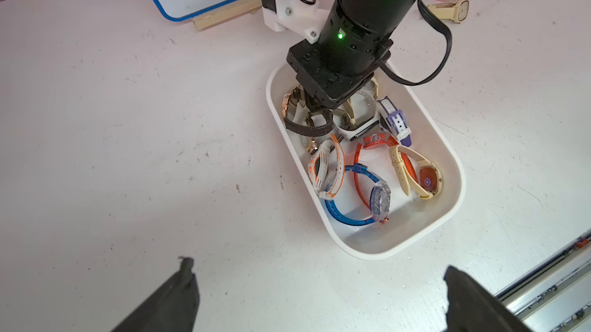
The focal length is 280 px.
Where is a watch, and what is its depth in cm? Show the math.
Location: (394, 117)
Edges: (383, 98), (406, 146)
Apparent size = sqrt((406 - 383)^2 + (146 - 98)^2) = 53 px
True size: about 6.2 cm
Distance from the camera = focal length * true size / apparent size = 280 * 6.2 / 53 = 32.8 cm
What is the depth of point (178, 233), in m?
0.334
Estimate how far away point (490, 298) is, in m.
0.077
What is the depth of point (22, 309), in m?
0.304
